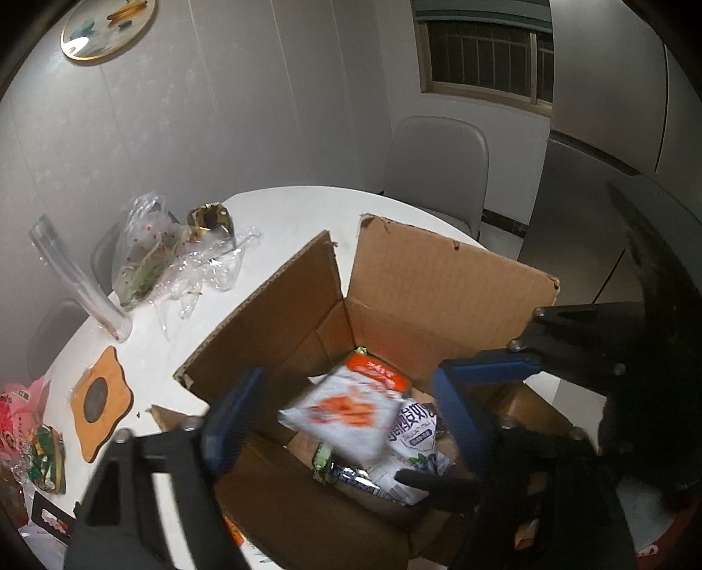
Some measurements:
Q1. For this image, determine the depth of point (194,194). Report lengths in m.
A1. 0.953 m

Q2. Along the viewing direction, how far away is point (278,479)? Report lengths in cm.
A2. 13.7 cm

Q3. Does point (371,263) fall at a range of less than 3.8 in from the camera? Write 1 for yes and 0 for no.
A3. 0

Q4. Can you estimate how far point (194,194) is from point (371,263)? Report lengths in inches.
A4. 43.2 in

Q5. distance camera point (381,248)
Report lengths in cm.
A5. 19.8 cm

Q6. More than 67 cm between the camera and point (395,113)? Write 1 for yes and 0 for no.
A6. 1

